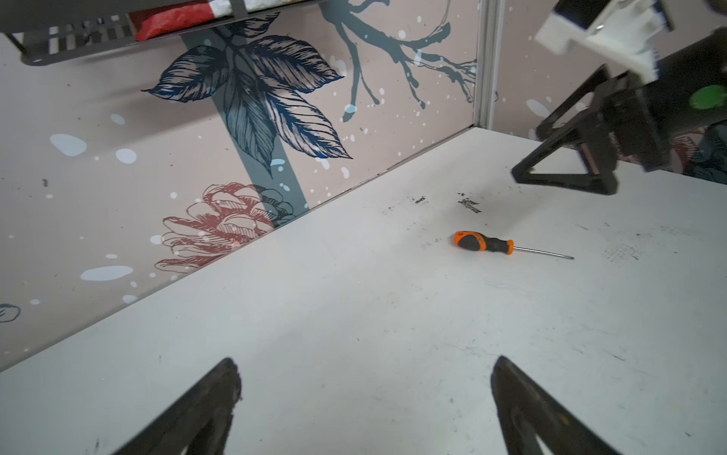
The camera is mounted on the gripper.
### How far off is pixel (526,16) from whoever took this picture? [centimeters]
I'd estimate 57.1 centimeters.

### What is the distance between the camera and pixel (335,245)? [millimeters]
Roughly 455 millimeters.

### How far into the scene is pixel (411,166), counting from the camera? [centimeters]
That's 61.9 centimeters.

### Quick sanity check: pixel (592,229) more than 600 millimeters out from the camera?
no

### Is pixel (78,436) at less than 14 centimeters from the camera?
no

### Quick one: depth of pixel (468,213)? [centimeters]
45.3 centimeters or so.

